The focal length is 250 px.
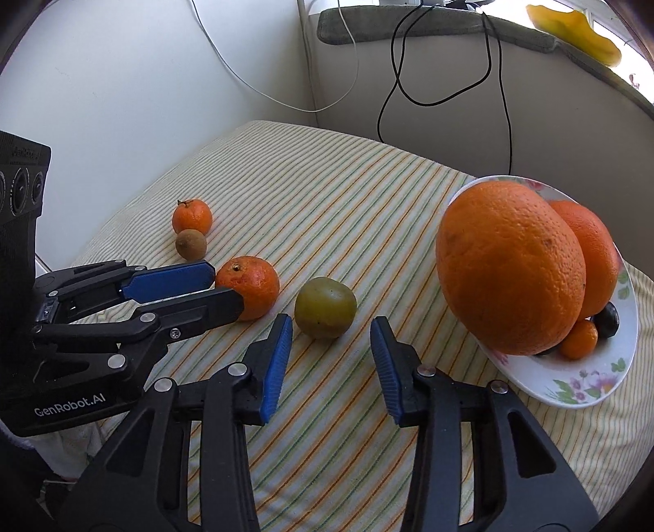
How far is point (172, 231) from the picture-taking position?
211 mm

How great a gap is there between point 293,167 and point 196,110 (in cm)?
22.6

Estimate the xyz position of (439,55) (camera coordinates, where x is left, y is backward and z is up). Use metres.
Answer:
(-0.166, -0.257, 0.305)

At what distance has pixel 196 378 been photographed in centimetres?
12.0

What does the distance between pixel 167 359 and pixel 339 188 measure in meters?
0.187

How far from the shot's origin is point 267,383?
0.073 m

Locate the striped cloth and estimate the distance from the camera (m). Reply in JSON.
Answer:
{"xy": [347, 197], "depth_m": 0.204}

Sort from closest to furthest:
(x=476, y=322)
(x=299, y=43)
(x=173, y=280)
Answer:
(x=476, y=322) → (x=173, y=280) → (x=299, y=43)

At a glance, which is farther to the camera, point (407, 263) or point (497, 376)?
point (407, 263)

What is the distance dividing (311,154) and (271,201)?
8.6cm

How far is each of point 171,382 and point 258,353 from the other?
3.5 centimetres

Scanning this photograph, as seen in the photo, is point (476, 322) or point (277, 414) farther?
point (277, 414)

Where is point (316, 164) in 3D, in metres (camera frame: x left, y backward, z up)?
(0.012, -0.243, 0.095)

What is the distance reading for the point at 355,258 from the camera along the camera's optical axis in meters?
0.165

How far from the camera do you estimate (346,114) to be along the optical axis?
0.453 meters

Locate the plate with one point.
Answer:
(589, 388)

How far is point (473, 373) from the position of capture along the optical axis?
107 millimetres

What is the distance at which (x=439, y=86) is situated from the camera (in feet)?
0.979

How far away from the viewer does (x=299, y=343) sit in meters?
0.133
